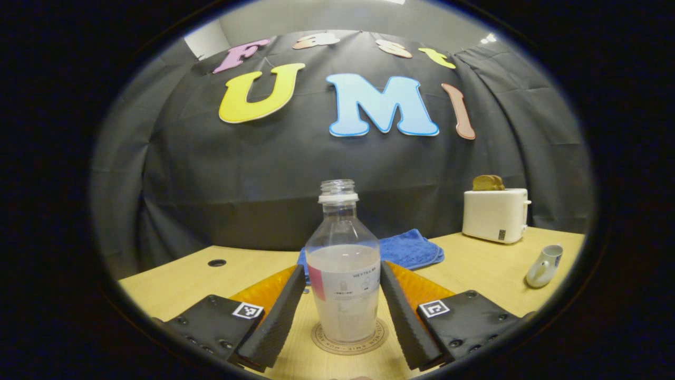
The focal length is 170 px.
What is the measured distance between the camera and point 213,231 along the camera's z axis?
0.46 m

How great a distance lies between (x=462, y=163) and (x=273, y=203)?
0.67 meters

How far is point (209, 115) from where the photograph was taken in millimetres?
435

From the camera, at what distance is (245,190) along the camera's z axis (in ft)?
1.47

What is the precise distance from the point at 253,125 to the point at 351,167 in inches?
13.65

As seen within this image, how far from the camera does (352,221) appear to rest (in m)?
0.14

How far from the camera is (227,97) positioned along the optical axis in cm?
44.1

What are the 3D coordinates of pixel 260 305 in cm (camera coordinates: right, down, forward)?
(-4.8, 7.9, 7.3)

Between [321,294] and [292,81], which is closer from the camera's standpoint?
[321,294]

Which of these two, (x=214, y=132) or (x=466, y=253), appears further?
(x=214, y=132)

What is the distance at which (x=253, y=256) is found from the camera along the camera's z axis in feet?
1.40

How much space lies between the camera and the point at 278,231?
0.47 m

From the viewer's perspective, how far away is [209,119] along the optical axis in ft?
1.43

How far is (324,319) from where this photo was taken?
119 mm

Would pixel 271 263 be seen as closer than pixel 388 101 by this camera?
Yes

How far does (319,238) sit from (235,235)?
1.575 ft

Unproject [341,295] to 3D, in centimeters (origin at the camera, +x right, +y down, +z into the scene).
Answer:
(0.2, 9.2, 11.0)

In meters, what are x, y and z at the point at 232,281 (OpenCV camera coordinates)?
(-0.238, 0.225, 0.271)

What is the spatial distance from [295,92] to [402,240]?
0.63 metres

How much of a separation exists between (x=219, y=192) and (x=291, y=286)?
0.49m

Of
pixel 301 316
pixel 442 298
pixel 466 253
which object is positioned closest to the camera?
pixel 442 298

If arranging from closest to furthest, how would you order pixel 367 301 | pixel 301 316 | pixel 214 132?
pixel 367 301, pixel 301 316, pixel 214 132

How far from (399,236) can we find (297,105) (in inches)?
21.90
